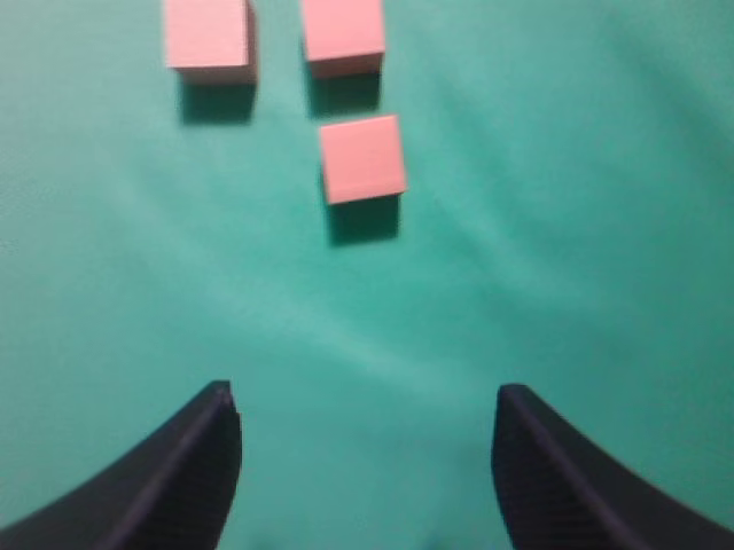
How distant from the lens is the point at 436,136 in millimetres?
249

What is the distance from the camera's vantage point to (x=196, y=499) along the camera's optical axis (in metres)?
0.092

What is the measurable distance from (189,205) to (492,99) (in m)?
0.142

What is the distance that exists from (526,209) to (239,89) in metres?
0.138

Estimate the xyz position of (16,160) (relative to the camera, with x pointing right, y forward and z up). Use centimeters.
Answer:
(-15.5, 24.9, 4.1)

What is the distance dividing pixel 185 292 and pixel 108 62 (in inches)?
4.16

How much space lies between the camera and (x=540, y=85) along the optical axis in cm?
24.9

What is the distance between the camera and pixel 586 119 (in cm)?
25.0

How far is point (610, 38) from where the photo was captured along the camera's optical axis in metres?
0.249

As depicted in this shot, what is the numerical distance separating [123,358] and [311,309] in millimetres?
87

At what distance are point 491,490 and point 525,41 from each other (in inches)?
7.96

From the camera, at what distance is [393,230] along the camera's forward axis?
251mm

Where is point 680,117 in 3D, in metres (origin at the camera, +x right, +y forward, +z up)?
(0.138, 0.251, 0.061)

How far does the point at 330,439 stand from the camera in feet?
0.844

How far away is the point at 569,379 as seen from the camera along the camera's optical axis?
25.6 centimetres

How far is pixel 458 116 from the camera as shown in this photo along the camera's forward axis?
0.817 ft

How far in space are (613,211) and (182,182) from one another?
0.192m

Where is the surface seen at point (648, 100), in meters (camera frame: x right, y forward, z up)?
(0.123, 0.251, 0.068)
